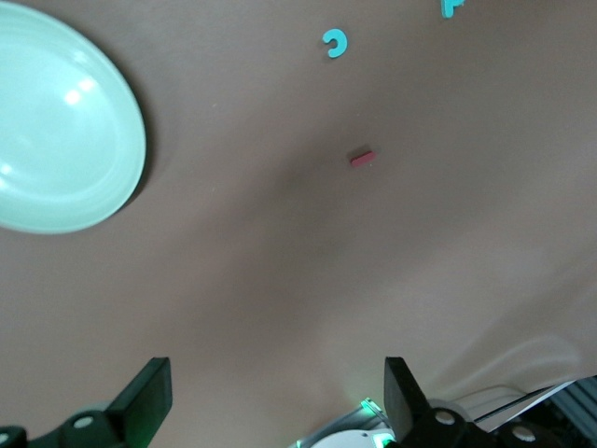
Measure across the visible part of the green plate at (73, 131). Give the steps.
Physical span ≈ 18.5 cm
Edges: (72, 30), (72, 231)
Apparent span = 231 − 30 = 201 px
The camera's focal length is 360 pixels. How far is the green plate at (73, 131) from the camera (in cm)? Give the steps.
Depth = focal length × physical span ÷ apparent span = 360 × 18.5 ÷ 201 = 33.1 cm
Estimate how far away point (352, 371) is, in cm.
53.4
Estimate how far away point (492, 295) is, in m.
0.520
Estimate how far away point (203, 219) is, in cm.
40.5
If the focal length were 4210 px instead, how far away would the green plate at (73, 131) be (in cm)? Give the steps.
Depth = focal length × physical span ÷ apparent span = 4210 × 18.5 ÷ 201 = 387.5 cm
